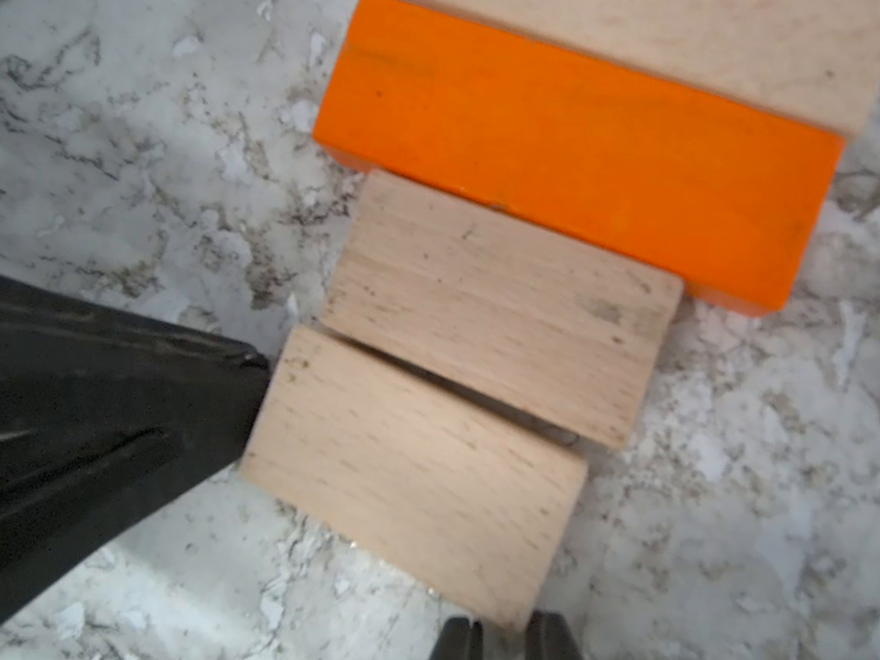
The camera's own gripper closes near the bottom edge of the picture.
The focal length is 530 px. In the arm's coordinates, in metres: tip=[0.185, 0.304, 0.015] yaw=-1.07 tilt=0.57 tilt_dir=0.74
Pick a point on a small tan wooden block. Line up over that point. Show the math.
Small tan wooden block: at (424, 477)
Where the gripper would land: (491, 639)
Offset right in the image ≈ -0.010 m
Offset up in the image ≈ 0.029 m
Image right, in the arm's axes = (cos(yaw), sin(yaw)) = (cos(-1.07), sin(-1.07)) = (0.480, -0.877)
Image up, in the arm's axes = (-sin(yaw), cos(yaw)) = (0.877, 0.480)
Move = offset right × image right + offset up × image up = -0.010 × (0.480, -0.877) + 0.029 × (0.877, 0.480) = (0.021, 0.023) m
Target = tip + move = (0.185, 0.304) + (0.021, 0.023) = (0.206, 0.327) m
Length of the move = √(0.021² + 0.023²) = 0.031 m
Already lined up (within 0.02 m)? 0.031 ≥ 0.02, so no
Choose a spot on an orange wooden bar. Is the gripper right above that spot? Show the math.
Orange wooden bar: at (612, 154)
Where the gripper would land: (491, 639)
Offset right in the image ≈ 0.023 m
Offset up in the image ≈ 0.081 m
Image right, in the arm's axes = (cos(yaw), sin(yaw)) = (cos(-1.07), sin(-1.07)) = (0.480, -0.877)
Image up, in the arm's axes = (-sin(yaw), cos(yaw)) = (0.877, 0.480)
Move = offset right × image right + offset up × image up = 0.023 × (0.480, -0.877) + 0.081 × (0.877, 0.480) = (0.082, 0.019) m
Target = tip + move = (0.185, 0.304) + (0.082, 0.019) = (0.267, 0.323) m
Length of the move = √(0.082² + 0.019²) = 0.084 m
Lined up (within 0.02 m)? 0.084 ≥ 0.02, so no
